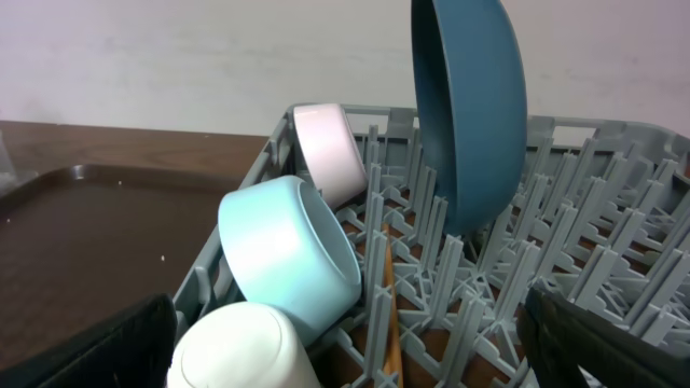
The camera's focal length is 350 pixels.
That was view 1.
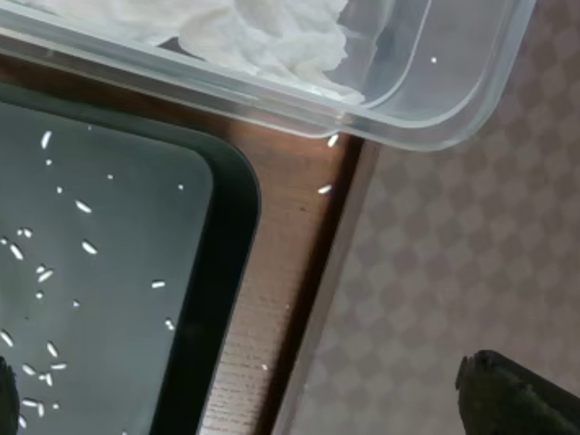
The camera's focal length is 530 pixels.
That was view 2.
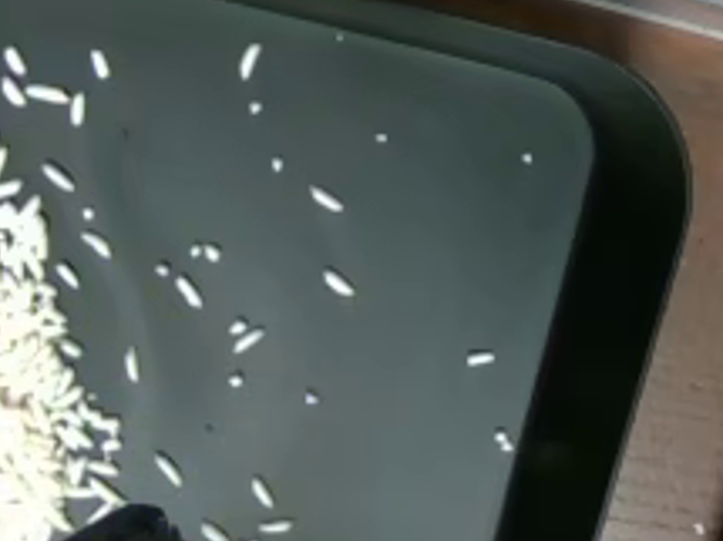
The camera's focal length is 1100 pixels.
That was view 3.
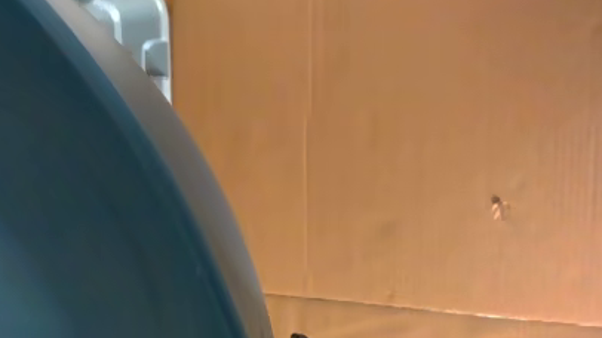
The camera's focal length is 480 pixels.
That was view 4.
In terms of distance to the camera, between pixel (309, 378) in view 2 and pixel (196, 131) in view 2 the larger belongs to pixel (309, 378) in view 2.
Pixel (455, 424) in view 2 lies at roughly 28 cm from the camera.
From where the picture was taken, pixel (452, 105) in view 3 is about 21 cm away.
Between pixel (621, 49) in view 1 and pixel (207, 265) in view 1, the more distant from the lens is pixel (621, 49) in view 1.
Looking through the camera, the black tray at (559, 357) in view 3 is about 23 cm away.
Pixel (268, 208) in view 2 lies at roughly 23 cm from the camera.
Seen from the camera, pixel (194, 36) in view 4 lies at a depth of 58 cm.
